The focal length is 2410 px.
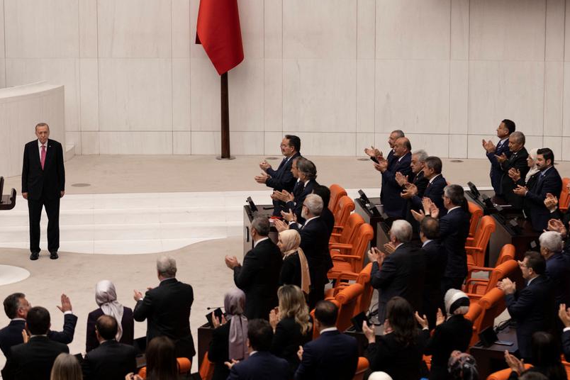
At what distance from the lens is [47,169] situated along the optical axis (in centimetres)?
2739

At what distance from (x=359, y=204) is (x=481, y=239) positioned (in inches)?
166

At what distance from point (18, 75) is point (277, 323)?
23.4m

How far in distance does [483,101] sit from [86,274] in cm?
1283

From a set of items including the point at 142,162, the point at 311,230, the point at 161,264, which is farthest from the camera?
the point at 142,162

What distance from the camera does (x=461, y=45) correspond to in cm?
3808

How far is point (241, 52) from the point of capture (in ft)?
124

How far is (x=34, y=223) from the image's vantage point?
27.8m

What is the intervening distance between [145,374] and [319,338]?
3.76 feet

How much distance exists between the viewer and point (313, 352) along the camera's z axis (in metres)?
14.5

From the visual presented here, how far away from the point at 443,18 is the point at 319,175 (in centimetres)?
415

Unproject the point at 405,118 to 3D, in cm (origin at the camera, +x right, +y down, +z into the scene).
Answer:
(192, -114, 3858)

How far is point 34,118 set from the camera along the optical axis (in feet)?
117

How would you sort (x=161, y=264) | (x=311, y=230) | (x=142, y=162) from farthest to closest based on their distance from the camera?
(x=142, y=162), (x=311, y=230), (x=161, y=264)

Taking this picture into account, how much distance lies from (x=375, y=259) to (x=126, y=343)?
318 cm

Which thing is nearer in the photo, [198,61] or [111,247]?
[111,247]

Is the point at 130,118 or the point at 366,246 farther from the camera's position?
the point at 130,118

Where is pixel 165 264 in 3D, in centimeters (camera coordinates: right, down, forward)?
(-86, 54, 1739)

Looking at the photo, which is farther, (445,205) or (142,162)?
(142,162)

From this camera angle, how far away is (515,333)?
1814 cm

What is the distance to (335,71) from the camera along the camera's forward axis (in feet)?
126

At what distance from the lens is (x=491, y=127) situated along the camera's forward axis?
125 feet

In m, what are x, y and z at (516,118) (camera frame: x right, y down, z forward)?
(3.66, -1.14, 38.16)
